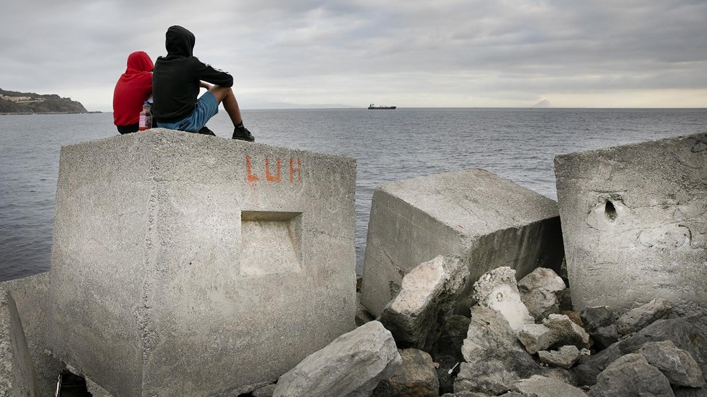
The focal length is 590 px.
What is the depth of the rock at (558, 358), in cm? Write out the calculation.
Endpoints: (540, 361), (580, 352)
True span ≈ 24.1 cm
Span in the image = √((580 - 540)² + (361 - 352)²) = 41 px
Depth = focal length · true span / span in the image = 590 · 24.1 / 41 = 346.8 cm
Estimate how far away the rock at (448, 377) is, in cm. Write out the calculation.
Endpoints: (446, 355), (452, 393)
True span ≈ 23.4 cm
Span in the image = √((452 - 446)² + (393 - 355)²) = 38 px
Depth = focal length · true span / span in the image = 590 · 23.4 / 38 = 363.3 cm
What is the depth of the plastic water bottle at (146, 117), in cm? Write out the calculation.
Endpoints: (145, 101), (145, 130)
True span ≈ 18.2 cm
Span in the image = 130 - 101 = 29 px
Depth = focal length · true span / span in the image = 590 · 18.2 / 29 = 370.3 cm
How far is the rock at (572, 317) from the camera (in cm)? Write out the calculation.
Endpoints: (560, 311), (584, 326)
True span ≈ 20.0 cm
Span in the image = √((584 - 560)² + (326 - 311)²) = 28 px
Depth = focal length · true span / span in the image = 590 · 20.0 / 28 = 421.4 cm
